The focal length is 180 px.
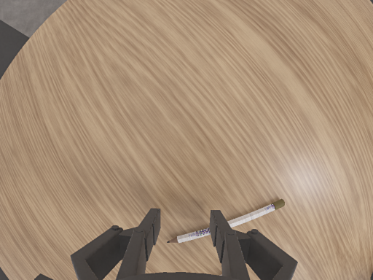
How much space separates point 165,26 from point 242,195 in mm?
177

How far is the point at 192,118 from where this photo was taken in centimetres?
15.1

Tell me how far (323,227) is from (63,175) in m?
0.294

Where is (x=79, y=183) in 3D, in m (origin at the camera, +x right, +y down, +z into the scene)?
(-0.108, 0.044, 0.154)

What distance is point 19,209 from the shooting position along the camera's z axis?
15.8 cm

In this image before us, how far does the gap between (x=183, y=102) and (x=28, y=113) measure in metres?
0.192

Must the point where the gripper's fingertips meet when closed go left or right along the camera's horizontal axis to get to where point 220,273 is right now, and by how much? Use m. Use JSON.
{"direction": "right", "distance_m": 0.037}

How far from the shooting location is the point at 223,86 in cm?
15.0

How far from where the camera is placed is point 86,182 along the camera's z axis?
15.4cm

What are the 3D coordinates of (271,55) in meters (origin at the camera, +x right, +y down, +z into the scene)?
(0.083, -0.083, 0.148)

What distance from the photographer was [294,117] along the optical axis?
5.80 inches

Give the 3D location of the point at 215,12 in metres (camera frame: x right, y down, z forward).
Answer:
(0.030, -0.131, 0.150)

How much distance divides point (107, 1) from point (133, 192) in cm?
21.8

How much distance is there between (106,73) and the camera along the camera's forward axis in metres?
0.153

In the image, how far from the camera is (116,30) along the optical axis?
15.3cm

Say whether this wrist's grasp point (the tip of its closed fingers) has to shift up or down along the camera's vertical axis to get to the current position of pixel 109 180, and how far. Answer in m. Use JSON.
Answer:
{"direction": "up", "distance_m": 0.028}

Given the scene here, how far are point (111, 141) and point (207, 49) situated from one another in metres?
0.122

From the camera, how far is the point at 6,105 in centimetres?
15.9

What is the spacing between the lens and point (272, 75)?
14.8cm

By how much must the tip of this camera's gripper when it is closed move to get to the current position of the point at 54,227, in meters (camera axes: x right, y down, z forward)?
(-0.157, 0.040, 0.019)

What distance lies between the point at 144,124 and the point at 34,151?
0.145m

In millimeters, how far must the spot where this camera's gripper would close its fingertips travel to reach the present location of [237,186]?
53
